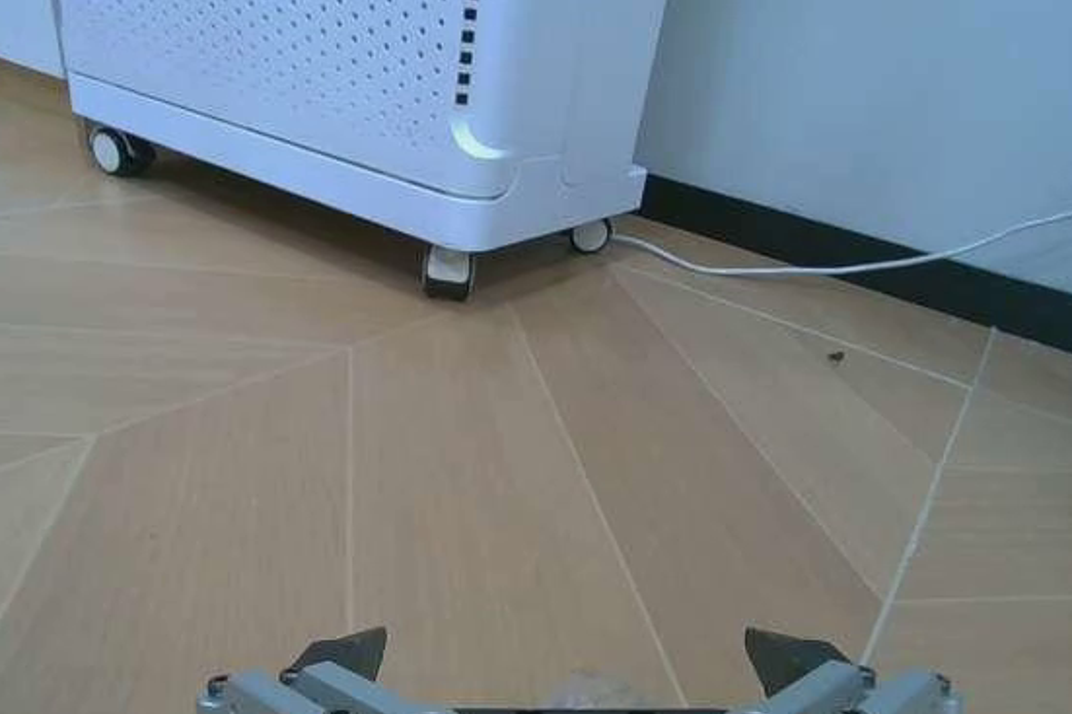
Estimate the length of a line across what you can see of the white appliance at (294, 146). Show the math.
Physical size ~ 59.6 cm
Edges: (92, 146), (633, 146)
Apparent size = 633 - 92 = 541 px
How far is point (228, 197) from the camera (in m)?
0.844
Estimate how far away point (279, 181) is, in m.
0.696
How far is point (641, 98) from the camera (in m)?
0.758
